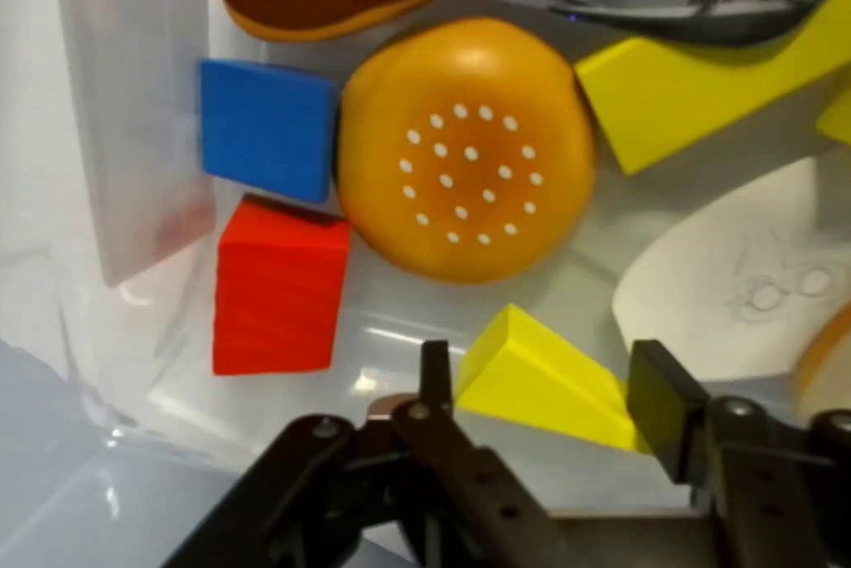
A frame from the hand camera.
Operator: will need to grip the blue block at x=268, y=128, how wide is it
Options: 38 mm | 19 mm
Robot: 38 mm
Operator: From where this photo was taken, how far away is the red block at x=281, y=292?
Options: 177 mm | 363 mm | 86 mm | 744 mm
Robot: 177 mm
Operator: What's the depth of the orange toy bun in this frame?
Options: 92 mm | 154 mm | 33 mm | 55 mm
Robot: 154 mm
